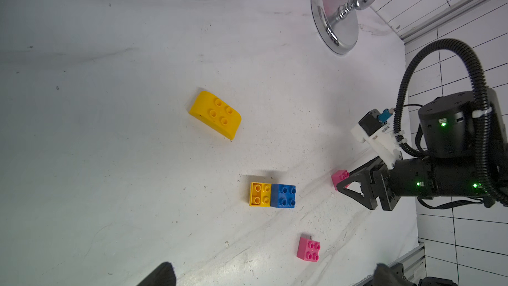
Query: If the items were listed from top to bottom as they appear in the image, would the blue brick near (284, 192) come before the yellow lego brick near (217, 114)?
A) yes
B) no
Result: B
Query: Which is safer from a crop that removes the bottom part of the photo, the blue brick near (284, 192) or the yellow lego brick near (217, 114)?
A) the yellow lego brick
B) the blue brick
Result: A
